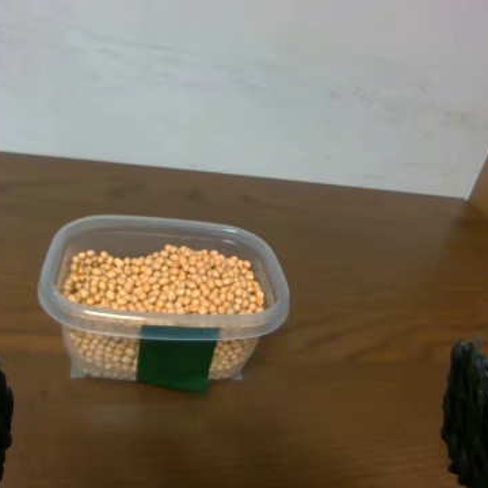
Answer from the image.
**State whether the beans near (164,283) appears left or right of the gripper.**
left

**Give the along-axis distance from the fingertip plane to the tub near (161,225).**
around 24.5 centimeters

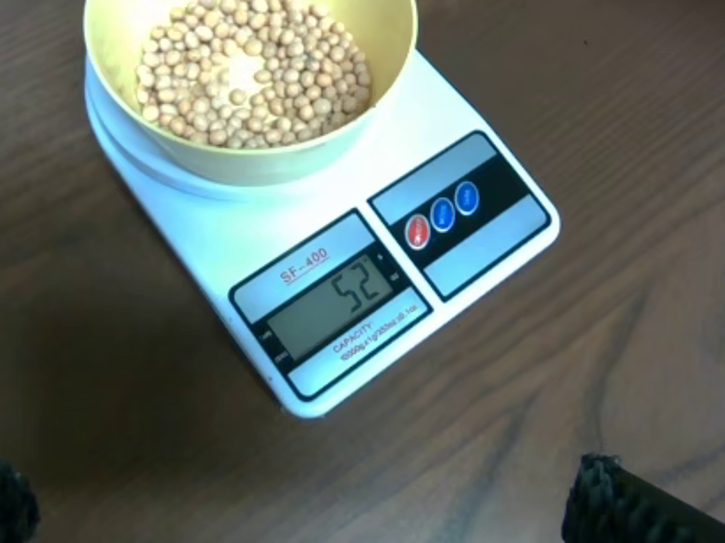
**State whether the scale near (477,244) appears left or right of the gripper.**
right

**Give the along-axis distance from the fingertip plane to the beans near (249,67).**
around 18.2 centimeters

